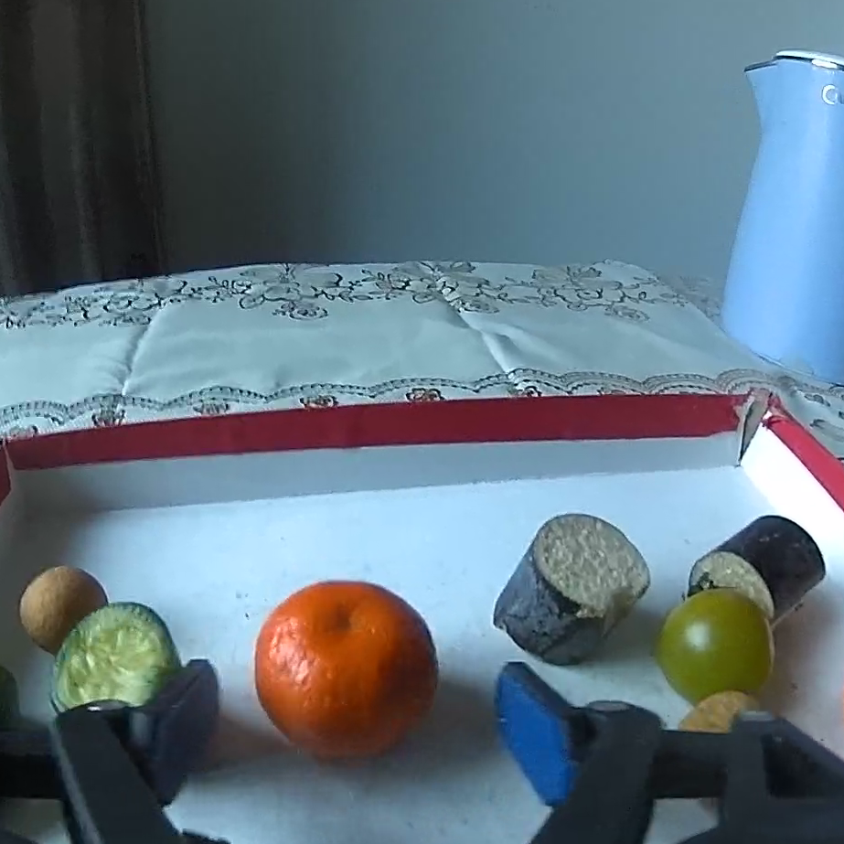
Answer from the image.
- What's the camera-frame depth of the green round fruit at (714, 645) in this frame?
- 16 cm
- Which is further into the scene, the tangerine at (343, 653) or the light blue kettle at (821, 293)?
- the light blue kettle
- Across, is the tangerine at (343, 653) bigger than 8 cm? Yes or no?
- no
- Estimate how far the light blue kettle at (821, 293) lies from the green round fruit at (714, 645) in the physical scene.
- 35 cm
